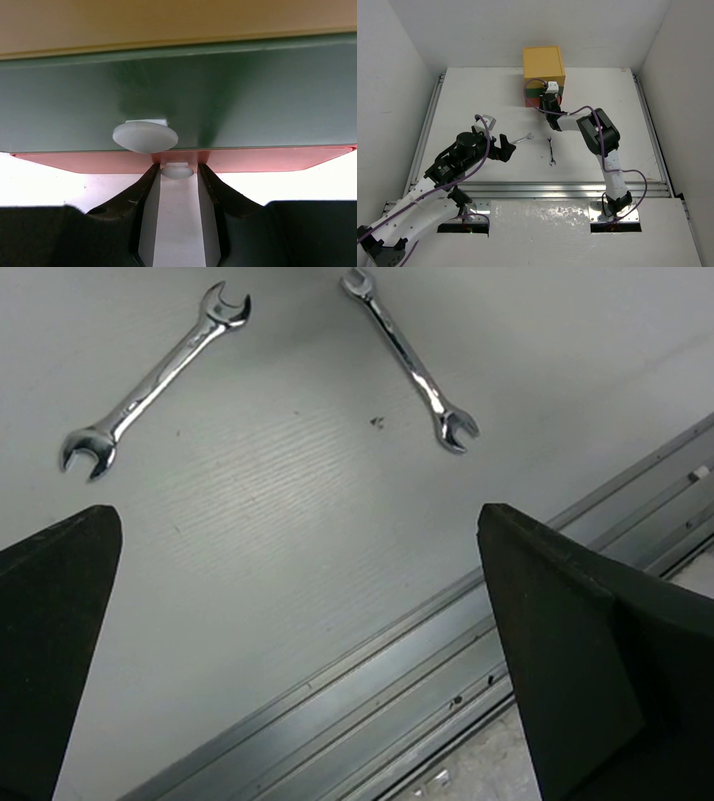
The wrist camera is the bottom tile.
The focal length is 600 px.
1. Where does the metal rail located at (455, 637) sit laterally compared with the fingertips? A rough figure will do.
Right: 9 cm.
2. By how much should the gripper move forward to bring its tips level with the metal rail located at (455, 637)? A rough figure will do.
6 cm.
